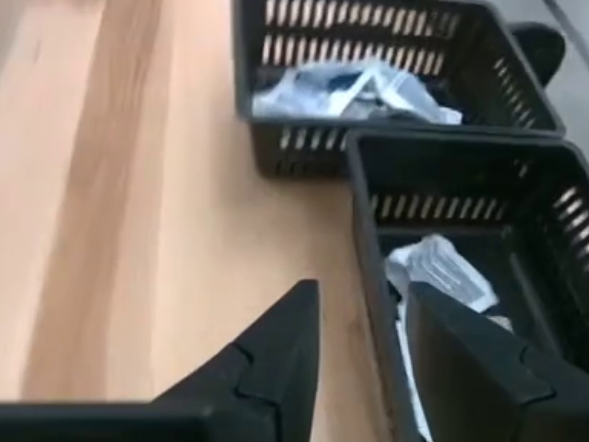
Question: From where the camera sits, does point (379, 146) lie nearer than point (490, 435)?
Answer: No.

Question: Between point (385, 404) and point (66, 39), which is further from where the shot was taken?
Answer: point (66, 39)

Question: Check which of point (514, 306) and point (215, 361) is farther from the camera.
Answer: point (514, 306)

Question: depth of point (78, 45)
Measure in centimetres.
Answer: 30.1

